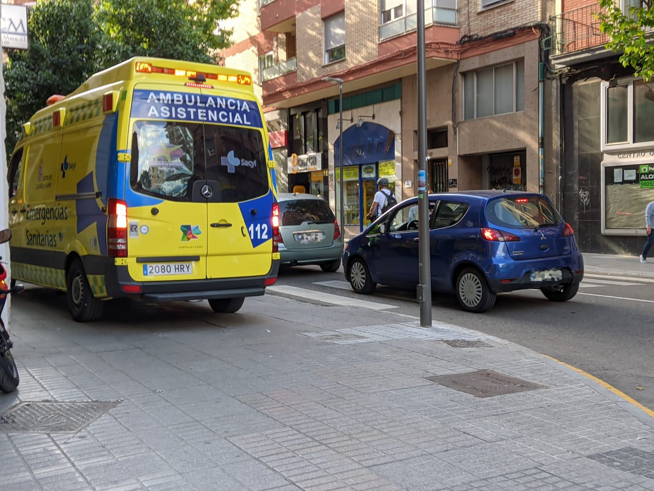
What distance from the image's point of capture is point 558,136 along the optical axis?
21451 millimetres

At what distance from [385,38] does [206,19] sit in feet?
26.9

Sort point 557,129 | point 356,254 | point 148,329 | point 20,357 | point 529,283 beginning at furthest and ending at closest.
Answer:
point 557,129 → point 356,254 → point 529,283 → point 148,329 → point 20,357

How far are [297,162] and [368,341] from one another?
87.3 feet

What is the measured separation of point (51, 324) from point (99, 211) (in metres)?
1.73

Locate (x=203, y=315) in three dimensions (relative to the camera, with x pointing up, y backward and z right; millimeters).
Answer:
(-903, -9577, -1607)

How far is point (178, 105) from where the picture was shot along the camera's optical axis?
26.7 feet

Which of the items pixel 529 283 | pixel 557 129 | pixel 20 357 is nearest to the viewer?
pixel 20 357

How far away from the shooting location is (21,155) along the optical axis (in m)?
10.7

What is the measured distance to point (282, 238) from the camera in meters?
14.4

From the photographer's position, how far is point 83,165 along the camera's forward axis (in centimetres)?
845

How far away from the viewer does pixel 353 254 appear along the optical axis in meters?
12.6

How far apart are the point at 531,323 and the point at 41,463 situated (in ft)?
22.1

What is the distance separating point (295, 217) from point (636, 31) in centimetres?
699

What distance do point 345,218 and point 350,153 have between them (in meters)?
2.83

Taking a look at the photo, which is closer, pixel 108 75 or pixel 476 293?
pixel 108 75

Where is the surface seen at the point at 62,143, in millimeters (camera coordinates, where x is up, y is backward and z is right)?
(1270, -9194, -3309)

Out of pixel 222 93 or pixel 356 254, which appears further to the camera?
pixel 356 254

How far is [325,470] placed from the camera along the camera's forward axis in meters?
4.03

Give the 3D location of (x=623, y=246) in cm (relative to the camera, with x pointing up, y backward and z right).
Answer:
(-2, -2042, 816)

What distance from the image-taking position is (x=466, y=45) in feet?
78.3

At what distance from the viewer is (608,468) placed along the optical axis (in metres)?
4.10

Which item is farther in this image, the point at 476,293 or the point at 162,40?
the point at 162,40
